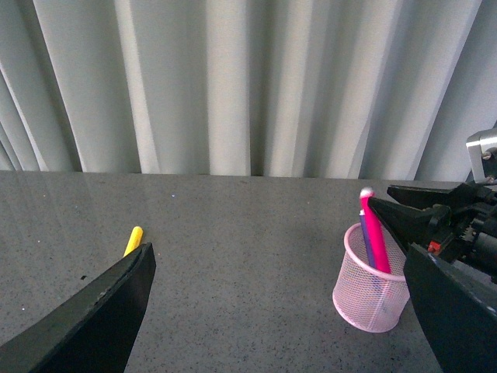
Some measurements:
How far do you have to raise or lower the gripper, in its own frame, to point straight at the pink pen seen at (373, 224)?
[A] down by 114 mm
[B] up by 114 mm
[A] down by 114 mm
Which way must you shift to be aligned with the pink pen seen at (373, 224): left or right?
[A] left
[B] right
[B] right
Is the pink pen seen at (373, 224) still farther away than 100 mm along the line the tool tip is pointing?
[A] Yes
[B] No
[A] Yes
